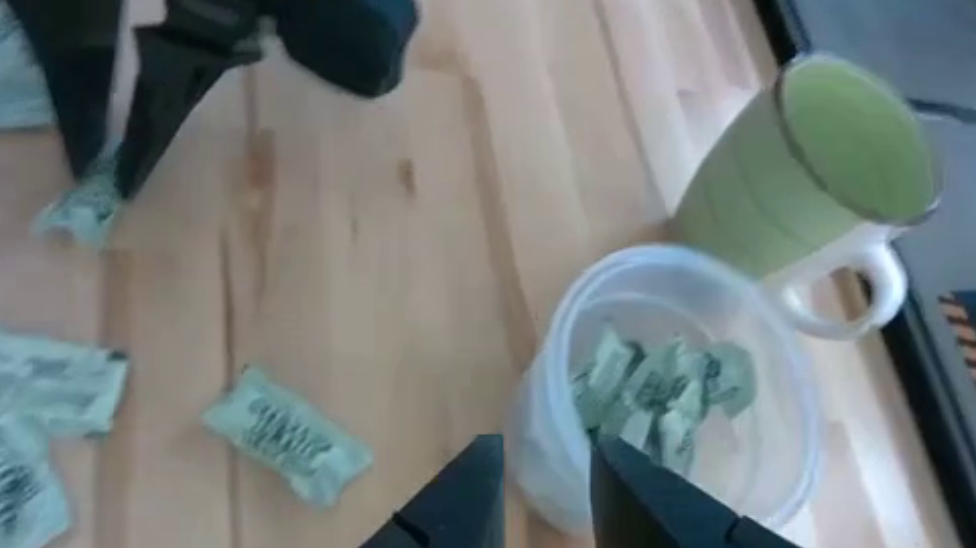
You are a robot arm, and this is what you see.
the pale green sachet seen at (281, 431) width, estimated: 2.7 centimetres
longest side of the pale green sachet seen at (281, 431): 5.5 centimetres
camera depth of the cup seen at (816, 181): 25.9 centimetres
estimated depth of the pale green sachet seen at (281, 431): 24.5 centimetres
